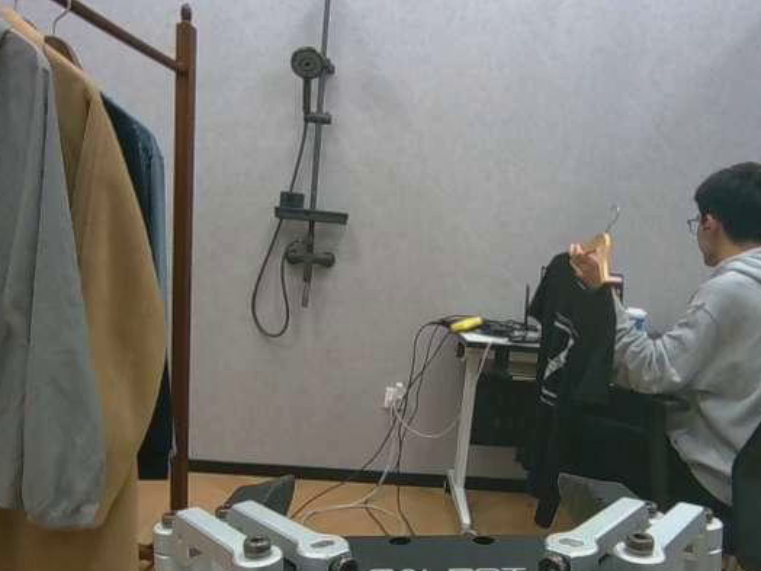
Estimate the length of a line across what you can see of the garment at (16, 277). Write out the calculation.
Real span ≈ 60.6 cm
Edges: (12, 32), (21, 507)
Span in the image = √((21 - 12)² + (507 - 32)²) = 475 px
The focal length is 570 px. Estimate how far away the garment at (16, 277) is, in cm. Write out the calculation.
Depth = focal length · real span / span in the image = 570 · 60.6 / 475 = 72.7 cm
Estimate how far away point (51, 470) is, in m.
0.70
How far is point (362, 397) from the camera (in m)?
2.39
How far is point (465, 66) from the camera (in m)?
2.18
